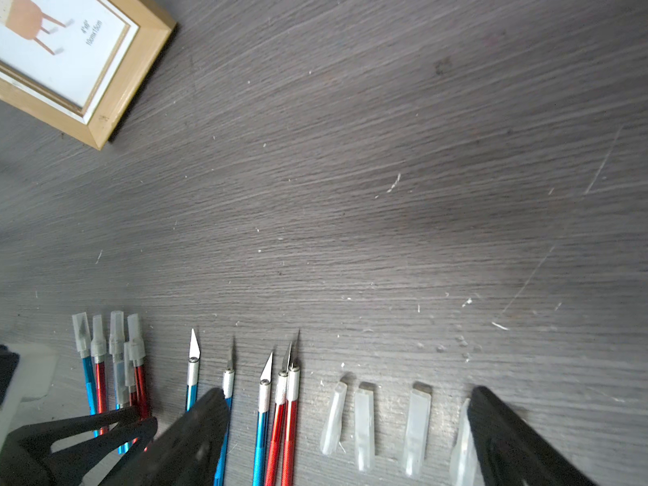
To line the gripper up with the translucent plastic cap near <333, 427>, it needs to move 1.5 cm to the left.
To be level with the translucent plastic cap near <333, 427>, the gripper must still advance 4.6 cm.
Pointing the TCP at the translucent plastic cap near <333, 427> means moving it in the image down.
